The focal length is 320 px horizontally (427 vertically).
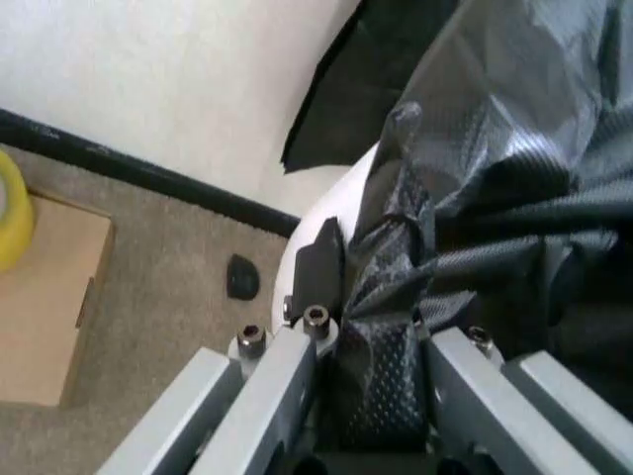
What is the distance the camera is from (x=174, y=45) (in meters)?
0.351

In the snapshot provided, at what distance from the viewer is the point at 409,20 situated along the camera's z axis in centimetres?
27.5

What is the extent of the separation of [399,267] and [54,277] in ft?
1.459

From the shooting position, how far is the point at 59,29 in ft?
1.112

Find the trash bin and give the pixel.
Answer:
[326,212]

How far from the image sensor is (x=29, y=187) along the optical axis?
40.0cm

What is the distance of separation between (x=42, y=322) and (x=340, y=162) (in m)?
0.381

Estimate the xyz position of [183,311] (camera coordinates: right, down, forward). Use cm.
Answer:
(-20.6, 8.3, 49.6)

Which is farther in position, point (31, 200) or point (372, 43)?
point (31, 200)

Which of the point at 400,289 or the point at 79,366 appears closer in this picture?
the point at 400,289

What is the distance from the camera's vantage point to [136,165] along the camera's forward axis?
1.596 ft

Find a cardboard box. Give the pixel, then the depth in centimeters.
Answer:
[45, 298], 36.9 centimeters

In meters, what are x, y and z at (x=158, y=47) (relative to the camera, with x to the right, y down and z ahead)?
(-0.175, -0.161, 0.352)

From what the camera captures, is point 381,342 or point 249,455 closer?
point 249,455

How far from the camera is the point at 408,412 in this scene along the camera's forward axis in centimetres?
8.0

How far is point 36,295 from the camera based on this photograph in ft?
1.199

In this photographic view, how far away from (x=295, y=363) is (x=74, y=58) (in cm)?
43.2

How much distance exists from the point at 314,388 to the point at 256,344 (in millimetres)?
19

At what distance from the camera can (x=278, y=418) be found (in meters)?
0.068
